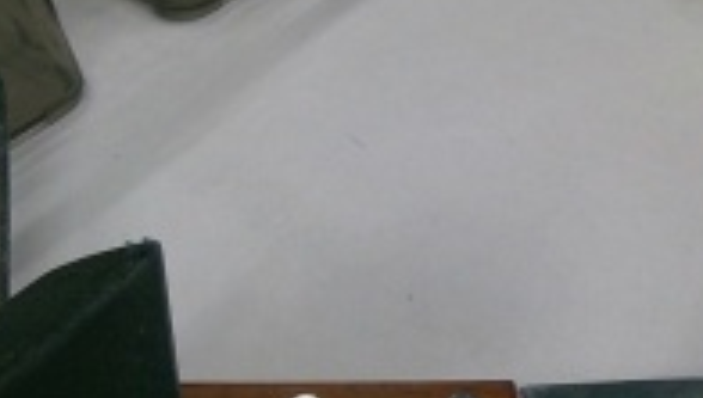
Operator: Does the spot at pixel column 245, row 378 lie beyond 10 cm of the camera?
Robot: yes
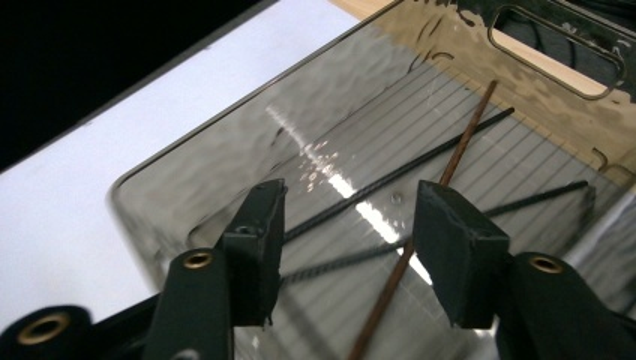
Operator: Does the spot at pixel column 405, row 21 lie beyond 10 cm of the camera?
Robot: yes
